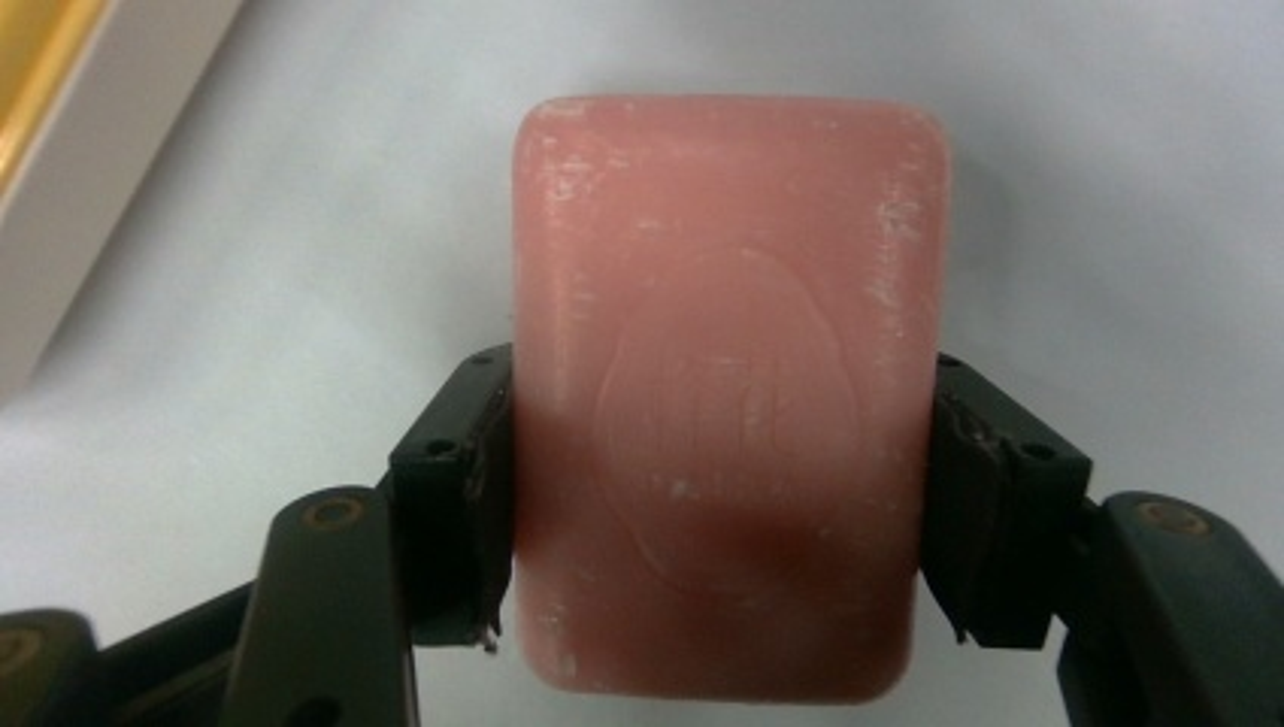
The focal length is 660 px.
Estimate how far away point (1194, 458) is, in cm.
11.6
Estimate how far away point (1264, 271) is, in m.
0.109
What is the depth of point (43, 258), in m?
0.085
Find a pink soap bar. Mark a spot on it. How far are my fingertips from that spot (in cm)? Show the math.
Where the fingertips would meet: at (693, 401), depth: about 11.2 cm
Pink soap bar: at (728, 395), depth: about 7.0 cm
Forward = object depth - fingertip depth = 7.0 - 11.2 = -4.2 cm
Right of the fingertips: about 0.0 cm
Down from the fingertips: about -0.3 cm
Straight-line distance = sqrt(forward^2 + right^2 + down^2) = sqrt((-4.2)^2 + 0.0^2 + (-0.3)^2) = 4.2 cm
